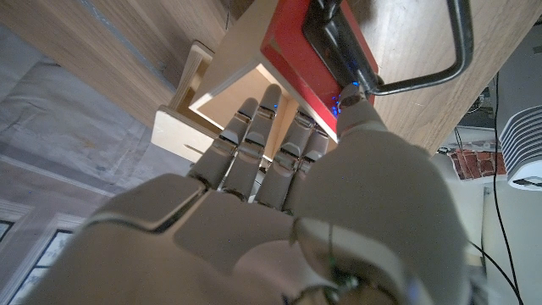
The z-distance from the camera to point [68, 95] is 42.0 centimeters.
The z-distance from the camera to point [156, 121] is 24.6 centimeters.
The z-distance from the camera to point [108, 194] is 49.3 centimeters.
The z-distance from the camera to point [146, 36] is 27.2 centimeters.
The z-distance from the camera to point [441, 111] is 24.9 centimeters.
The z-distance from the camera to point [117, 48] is 31.2 centimeters.
